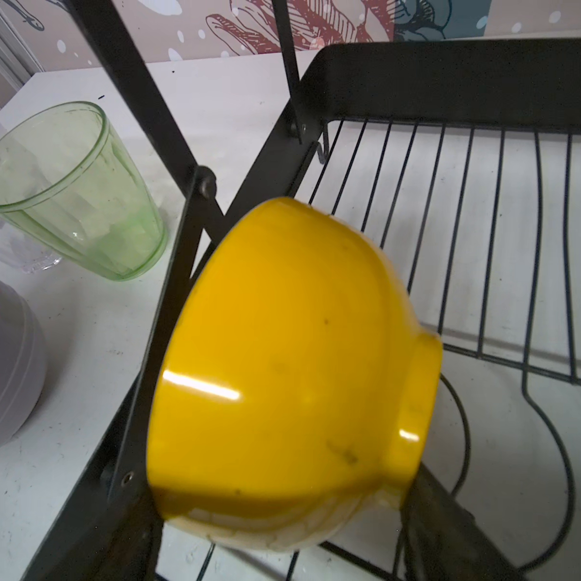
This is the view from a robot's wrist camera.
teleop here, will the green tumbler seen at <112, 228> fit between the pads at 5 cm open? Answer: Nope.
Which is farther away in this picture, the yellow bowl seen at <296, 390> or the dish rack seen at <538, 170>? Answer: The dish rack is further away.
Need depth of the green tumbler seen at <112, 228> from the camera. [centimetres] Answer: Approximately 20.3 cm.
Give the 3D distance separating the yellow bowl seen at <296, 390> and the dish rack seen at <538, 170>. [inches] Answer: About 8.2 in, straight-line.
